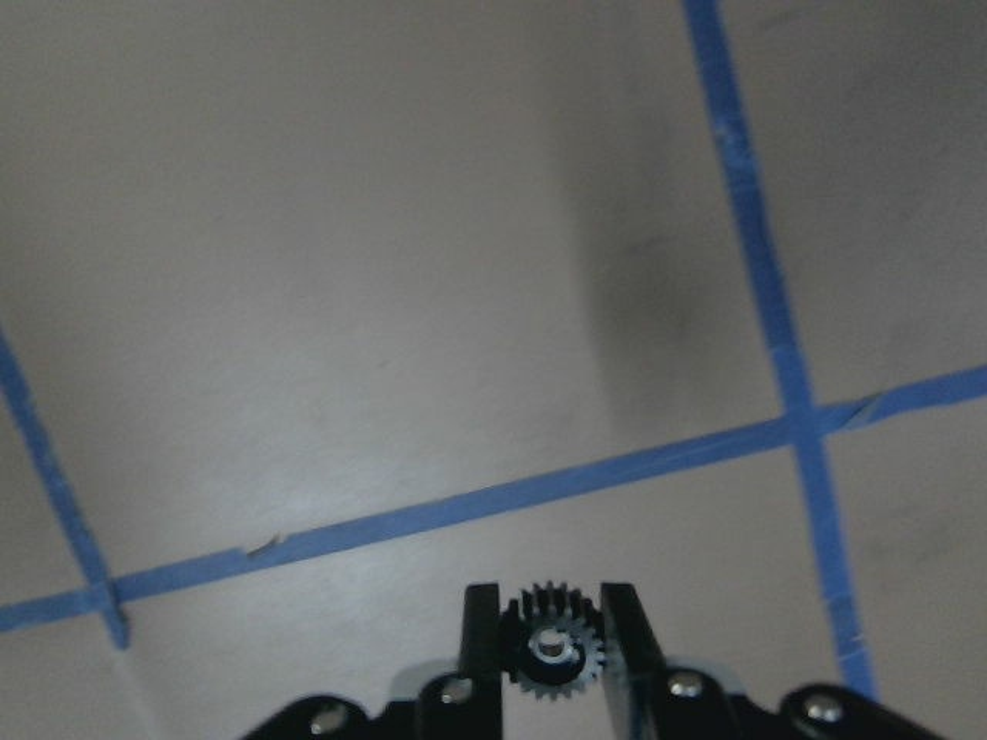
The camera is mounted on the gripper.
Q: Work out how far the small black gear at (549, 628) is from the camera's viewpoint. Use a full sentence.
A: From where the picture was taken, the small black gear at (549, 628) is about 0.141 metres away.
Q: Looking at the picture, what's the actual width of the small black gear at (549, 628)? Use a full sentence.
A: Side to side, the width of the small black gear at (549, 628) is about 0.019 metres.
